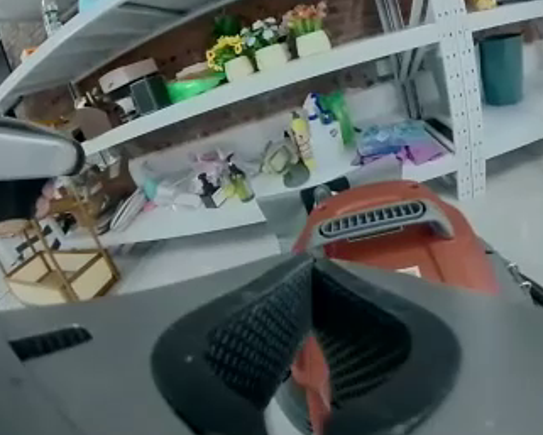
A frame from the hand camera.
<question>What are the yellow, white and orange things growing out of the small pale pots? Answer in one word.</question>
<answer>Flowers</answer>
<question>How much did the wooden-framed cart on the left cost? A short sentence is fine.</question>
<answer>The photo can't tell me what it cost.</answer>
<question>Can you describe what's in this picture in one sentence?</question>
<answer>A gripper with dark textured pads is in front of a reddish-orange object with a grey handle, with white shelves of assorted items and potted flowers behind it.</answer>
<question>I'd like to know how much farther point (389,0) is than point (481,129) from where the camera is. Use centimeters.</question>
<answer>19.8</answer>
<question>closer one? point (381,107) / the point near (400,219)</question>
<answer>point near (400,219)</answer>
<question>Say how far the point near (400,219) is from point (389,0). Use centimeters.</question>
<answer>120.1</answer>
